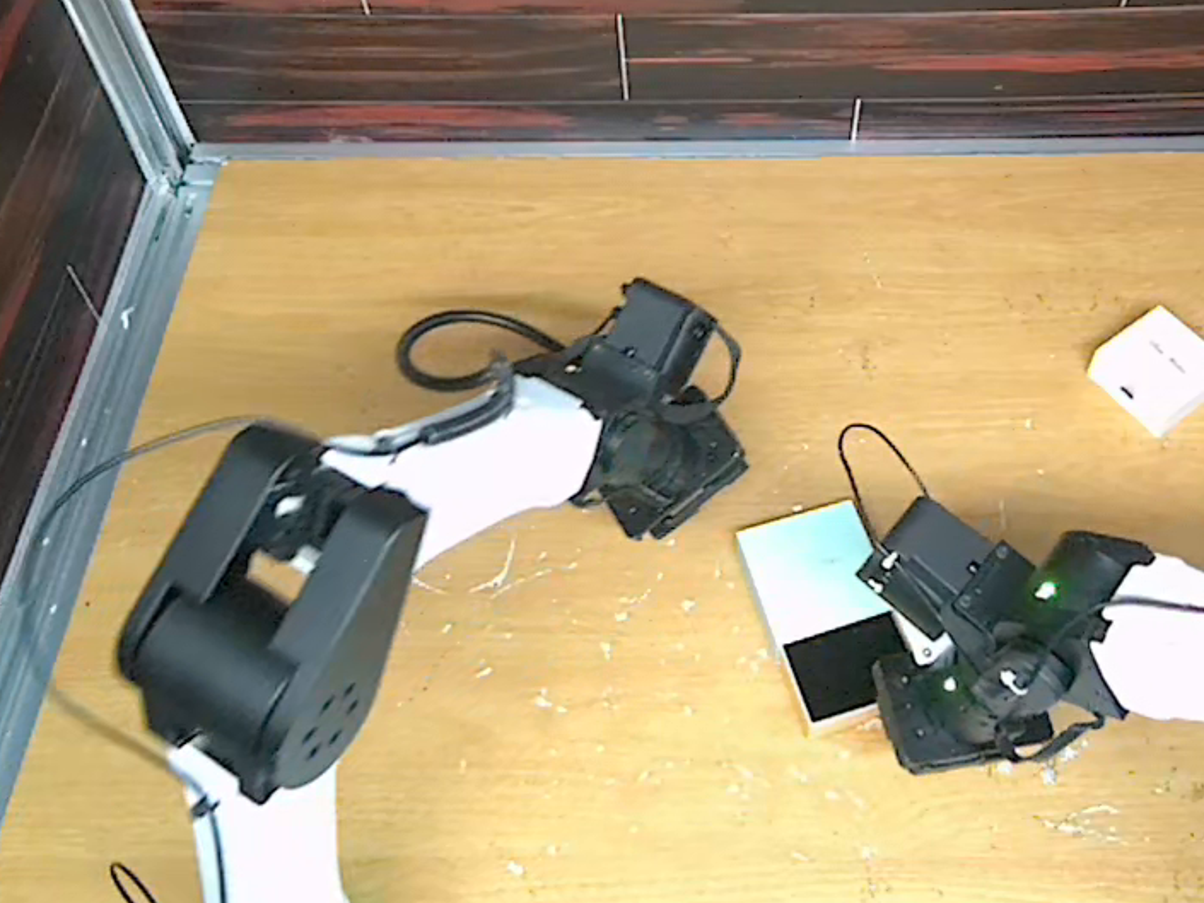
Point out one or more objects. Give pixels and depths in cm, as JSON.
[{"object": "small white jewelry box", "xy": [1158, 372], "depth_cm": 103.0}]
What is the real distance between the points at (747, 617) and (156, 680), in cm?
48.4
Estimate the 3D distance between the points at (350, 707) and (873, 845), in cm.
45.0
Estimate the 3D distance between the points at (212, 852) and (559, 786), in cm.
32.3
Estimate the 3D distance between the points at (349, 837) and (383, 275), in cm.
48.4
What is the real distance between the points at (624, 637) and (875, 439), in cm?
26.4
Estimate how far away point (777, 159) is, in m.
1.214
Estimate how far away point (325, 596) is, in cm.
50.1
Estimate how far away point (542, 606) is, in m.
0.936
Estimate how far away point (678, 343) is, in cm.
79.3
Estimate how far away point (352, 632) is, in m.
0.494
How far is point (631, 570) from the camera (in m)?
0.950
